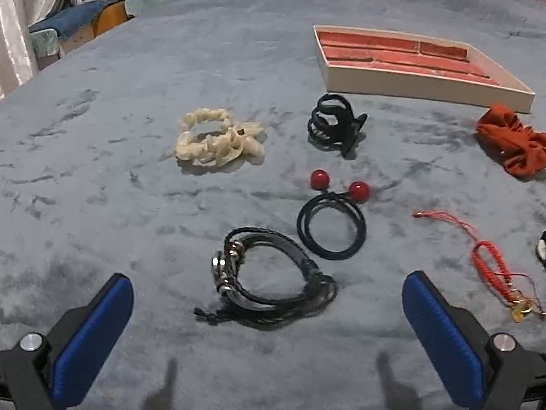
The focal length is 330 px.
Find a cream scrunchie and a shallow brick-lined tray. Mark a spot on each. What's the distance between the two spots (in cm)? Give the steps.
Cream scrunchie: pixel (234, 142), depth ≈ 28.0 cm
Shallow brick-lined tray: pixel (366, 53), depth ≈ 53.3 cm
Difference across the image ≈ 28.0 cm
Depth difference = 53.3 - 28.0 = 25.3 cm
Total distance = √(difference across the image² + depth difference²) = √(28.0² + 25.3²) = 37.7 cm
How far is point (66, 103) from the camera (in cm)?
40.6
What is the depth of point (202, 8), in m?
0.90
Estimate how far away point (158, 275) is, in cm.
19.4
